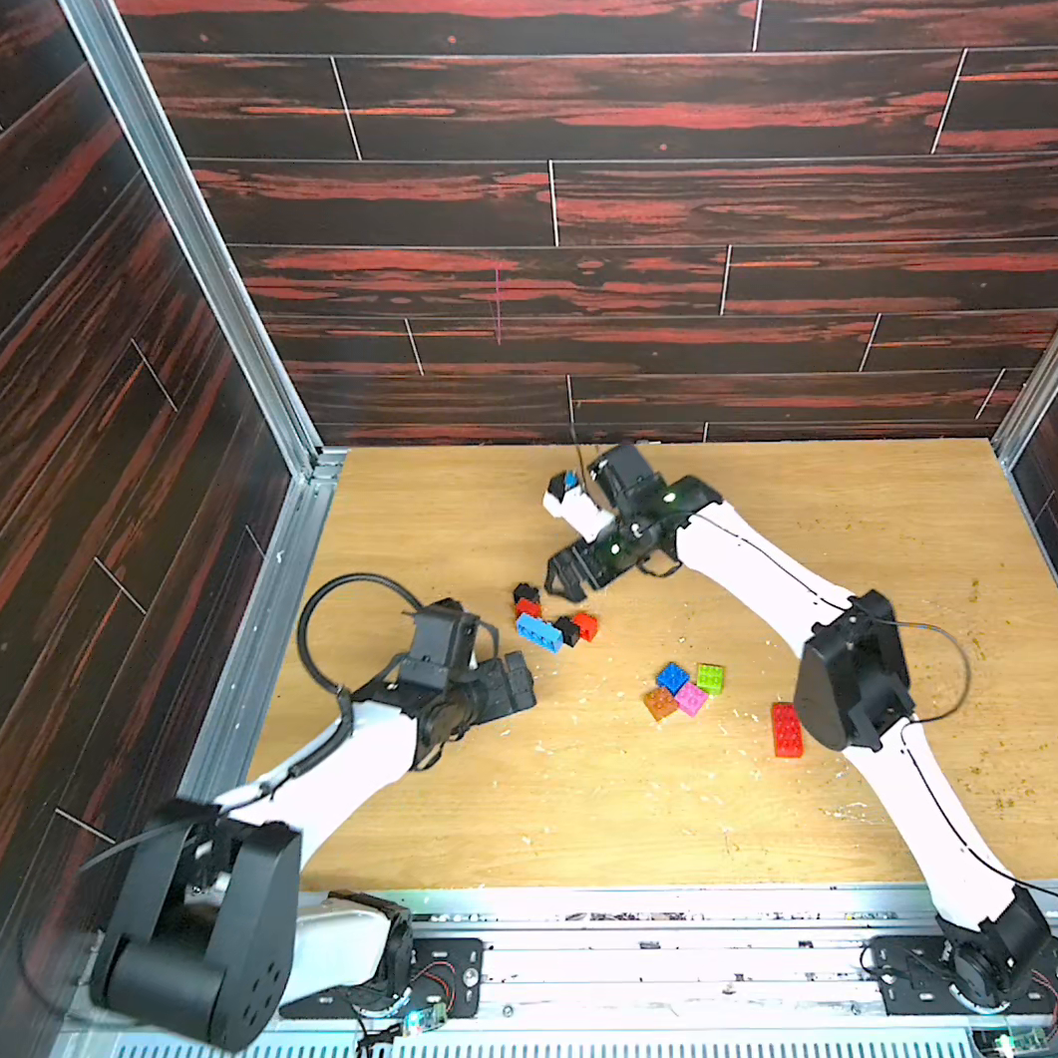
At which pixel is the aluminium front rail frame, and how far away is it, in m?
(785, 973), 0.764 m
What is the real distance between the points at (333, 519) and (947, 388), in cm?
99.7
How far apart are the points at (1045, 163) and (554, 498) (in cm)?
71.4
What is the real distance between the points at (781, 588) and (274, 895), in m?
0.45
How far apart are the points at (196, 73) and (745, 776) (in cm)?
100.9
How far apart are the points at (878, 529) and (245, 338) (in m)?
0.98
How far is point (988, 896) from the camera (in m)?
0.66
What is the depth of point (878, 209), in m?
0.92
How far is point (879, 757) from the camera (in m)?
0.65
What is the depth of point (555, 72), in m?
0.79
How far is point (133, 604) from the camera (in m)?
0.83
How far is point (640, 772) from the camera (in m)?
0.90
